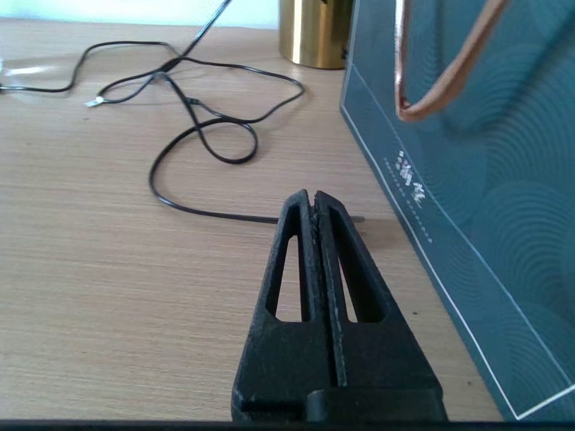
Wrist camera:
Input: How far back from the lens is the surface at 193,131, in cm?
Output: 39.1 centimetres
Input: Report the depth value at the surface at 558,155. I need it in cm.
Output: 15.6 centimetres
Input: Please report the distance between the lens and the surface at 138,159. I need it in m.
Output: 0.362 metres
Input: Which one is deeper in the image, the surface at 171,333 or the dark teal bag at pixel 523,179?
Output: the surface at 171,333
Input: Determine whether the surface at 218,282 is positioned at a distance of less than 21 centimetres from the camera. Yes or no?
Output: no
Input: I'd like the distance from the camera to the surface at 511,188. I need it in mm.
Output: 185 millimetres
